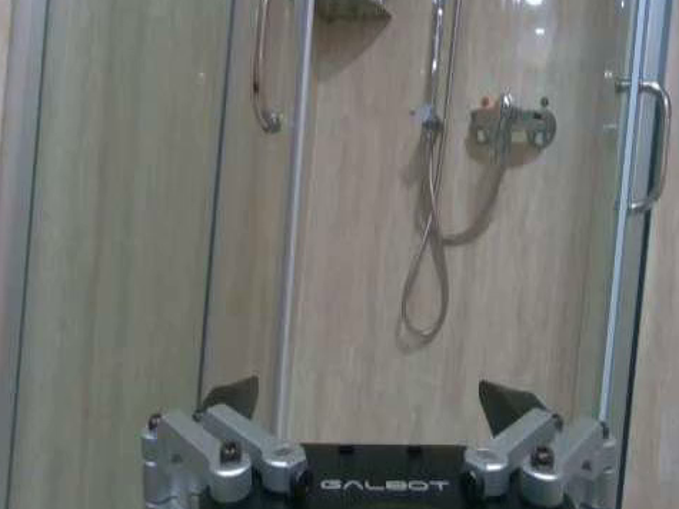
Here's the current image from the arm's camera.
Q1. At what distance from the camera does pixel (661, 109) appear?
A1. 0.691 metres

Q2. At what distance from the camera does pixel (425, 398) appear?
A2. 1.212 metres

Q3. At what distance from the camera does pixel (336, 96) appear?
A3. 1.362 metres

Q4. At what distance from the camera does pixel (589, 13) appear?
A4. 1.109 metres

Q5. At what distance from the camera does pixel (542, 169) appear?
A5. 1.131 metres

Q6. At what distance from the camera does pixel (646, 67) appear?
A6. 0.697 metres

